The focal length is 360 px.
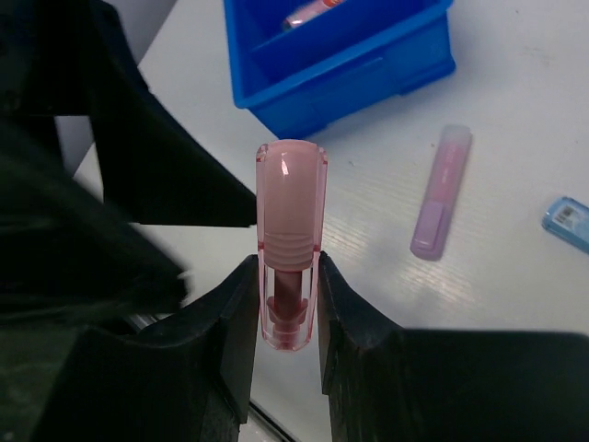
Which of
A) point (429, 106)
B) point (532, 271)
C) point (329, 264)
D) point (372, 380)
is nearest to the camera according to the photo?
point (372, 380)

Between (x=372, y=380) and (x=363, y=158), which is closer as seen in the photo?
(x=372, y=380)

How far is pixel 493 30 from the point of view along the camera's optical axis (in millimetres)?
334

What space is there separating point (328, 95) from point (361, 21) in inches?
3.78

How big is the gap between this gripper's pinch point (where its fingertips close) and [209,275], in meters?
0.263

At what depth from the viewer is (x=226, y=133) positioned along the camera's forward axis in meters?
0.447

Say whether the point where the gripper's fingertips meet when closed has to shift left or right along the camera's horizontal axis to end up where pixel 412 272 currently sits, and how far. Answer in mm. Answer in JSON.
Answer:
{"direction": "right", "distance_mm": 97}

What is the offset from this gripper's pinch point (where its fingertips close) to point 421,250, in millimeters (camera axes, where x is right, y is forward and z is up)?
(101, 140, -6)

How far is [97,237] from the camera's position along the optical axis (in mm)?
88

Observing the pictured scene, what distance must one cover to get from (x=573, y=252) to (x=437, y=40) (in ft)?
0.643

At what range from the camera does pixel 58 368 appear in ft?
0.106

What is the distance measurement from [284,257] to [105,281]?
2.54 inches

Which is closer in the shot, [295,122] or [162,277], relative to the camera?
[162,277]

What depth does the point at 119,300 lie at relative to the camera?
0.302 ft

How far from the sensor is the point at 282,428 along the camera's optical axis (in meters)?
0.306

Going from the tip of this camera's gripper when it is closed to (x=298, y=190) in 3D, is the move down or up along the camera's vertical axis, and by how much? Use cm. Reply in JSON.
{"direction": "up", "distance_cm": 3.0}

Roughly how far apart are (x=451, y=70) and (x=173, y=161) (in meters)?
0.288

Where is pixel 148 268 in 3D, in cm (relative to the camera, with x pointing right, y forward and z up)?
(-3.8, 8.9, -1.2)

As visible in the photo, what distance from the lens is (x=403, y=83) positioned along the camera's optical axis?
1.117 feet

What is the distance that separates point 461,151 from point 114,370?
315mm

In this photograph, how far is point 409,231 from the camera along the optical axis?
0.310m

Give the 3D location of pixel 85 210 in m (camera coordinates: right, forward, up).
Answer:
(-0.052, 0.086, 0.002)

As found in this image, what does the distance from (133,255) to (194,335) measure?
3.1 centimetres

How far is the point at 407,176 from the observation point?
0.327 m

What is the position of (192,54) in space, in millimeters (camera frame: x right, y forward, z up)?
(-163, 532, 242)

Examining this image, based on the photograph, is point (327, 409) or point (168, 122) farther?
point (168, 122)

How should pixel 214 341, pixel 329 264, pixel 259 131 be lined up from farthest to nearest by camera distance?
pixel 259 131
pixel 329 264
pixel 214 341
